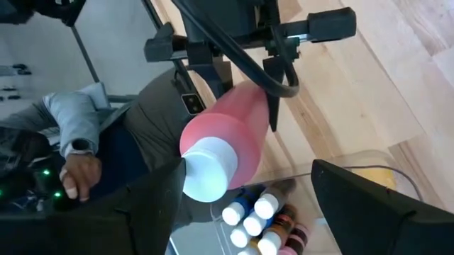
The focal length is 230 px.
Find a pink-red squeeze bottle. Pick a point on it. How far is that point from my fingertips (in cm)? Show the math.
Where the fingertips would meet: pixel (249, 167), depth ≈ 10.9 cm
Pink-red squeeze bottle: pixel (223, 135), depth ≈ 12.1 cm
Forward = object depth - fingertip depth = 12.1 - 10.9 = 1.2 cm
Right of the fingertips ≈ -1.3 cm
Down from the fingertips ≈ -1.5 cm
Total distance = √(forward² + right² + down²) = √(1.2² + (-1.3)² + (-1.5)²) = 2.3 cm
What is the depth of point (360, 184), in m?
0.08
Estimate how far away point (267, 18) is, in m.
0.19
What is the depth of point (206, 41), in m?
0.20
